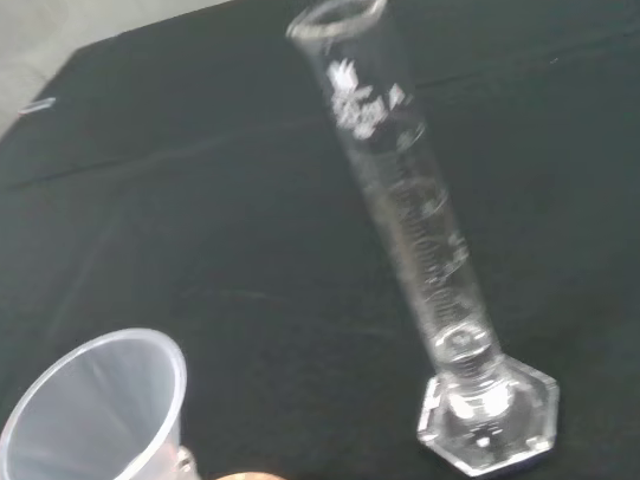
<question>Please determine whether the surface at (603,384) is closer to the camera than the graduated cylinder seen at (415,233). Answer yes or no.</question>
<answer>no</answer>
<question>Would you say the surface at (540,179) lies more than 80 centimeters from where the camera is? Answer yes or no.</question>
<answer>no</answer>
